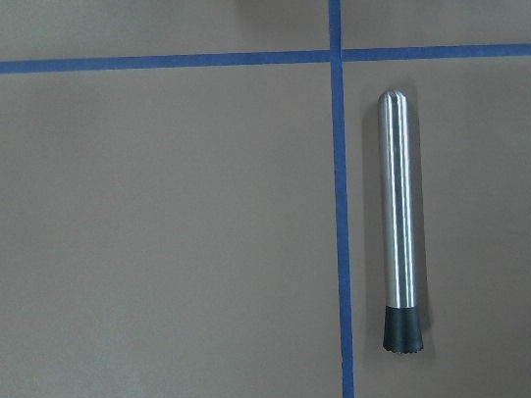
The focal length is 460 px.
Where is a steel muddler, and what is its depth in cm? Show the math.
Position in the image: (398, 225)
Endpoints: (398, 90), (403, 353)
Size in pixels = sqrt((403 - 398)^2 + (353 - 90)^2) = 263 px
Real size ≈ 20.8 cm
Depth = focal length * real size / size in pixels = 460 * 20.8 / 263 = 36.4 cm
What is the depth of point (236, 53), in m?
0.373
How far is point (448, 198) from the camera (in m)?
0.381
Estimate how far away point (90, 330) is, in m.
0.378
